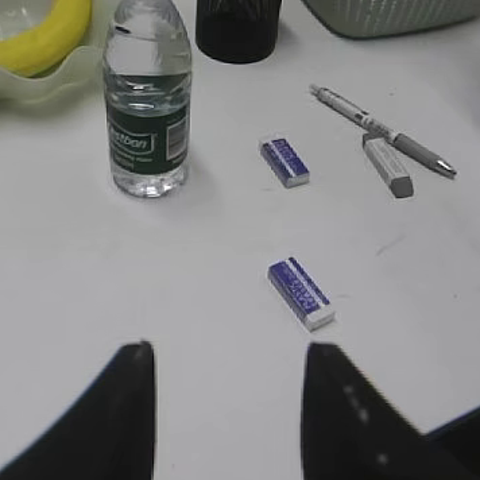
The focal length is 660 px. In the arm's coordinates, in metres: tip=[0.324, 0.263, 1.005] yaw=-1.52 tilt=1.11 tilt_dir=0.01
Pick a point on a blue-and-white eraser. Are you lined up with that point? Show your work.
Blue-and-white eraser: at (286, 274)
Going straight down, the gripper lands: below the image
Gap right in the image ≈ 0.063 m
Gap up in the image ≈ 0.204 m
Image right, in the arm's axes = (cos(yaw), sin(yaw)) = (cos(-1.52), sin(-1.52)) = (0.051, -0.999)
Image up, in the arm's axes = (-sin(yaw), cos(yaw)) = (0.999, 0.051)
Move = gap right · image right + gap up · image up = 0.063 · (0.051, -0.999) + 0.204 · (0.999, 0.051) = (0.207, -0.053) m
Goal = tip + move = (0.324, 0.263) + (0.207, -0.053) = (0.531, 0.210) m
Distance to move = √(0.207² + (-0.053)²) = 0.214 m
Lined up (within 0.02 m)? 0.214 ≥ 0.02, so no
